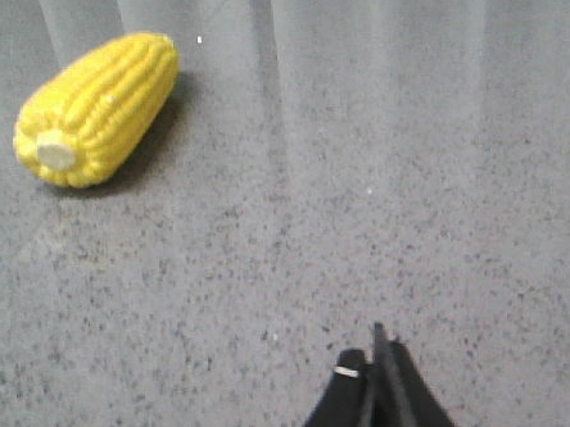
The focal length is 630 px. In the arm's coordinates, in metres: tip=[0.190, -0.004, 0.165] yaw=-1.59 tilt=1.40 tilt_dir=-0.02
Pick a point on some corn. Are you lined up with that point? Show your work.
Corn: at (84, 121)
Going straight down, the gripper lands: below the image
Offset right in the image ≈ -0.132 m
Offset up in the image ≈ 0.189 m
Image right, in the arm's axes = (cos(yaw), sin(yaw)) = (cos(-1.59), sin(-1.59)) = (-0.019, -1.000)
Image up, in the arm's axes = (-sin(yaw), cos(yaw)) = (1.000, -0.019)
Move = offset right × image right + offset up × image up = -0.132 × (-0.019, -1.000) + 0.189 × (1.000, -0.019) = (0.192, 0.128) m
New position = tip + move = (0.190, -0.004) + (0.192, 0.128) = (0.382, 0.124) m
Distance to move = √(0.192² + 0.128²) = 0.231 m
Lined up (within 0.02 m)? 0.231 ≥ 0.02, so no
